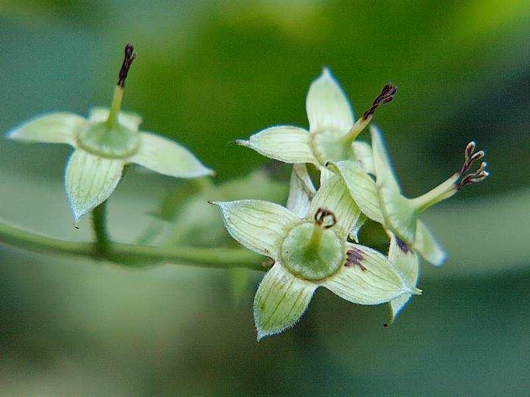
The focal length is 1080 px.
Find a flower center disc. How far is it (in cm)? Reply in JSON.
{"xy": [311, 255], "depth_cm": 7.8}
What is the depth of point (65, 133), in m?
0.085
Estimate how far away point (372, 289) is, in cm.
7.7
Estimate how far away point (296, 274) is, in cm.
7.8
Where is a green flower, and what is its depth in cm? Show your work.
Location: (310, 253)
Endpoints: (212, 203), (419, 292)
Span in the image = √((419 − 212)² + (292 − 203)²) = 225 px
Physical span ≈ 1.6 cm
Depth = focal length × physical span / span in the image = 1080 × 1.6 / 225 = 7.7 cm
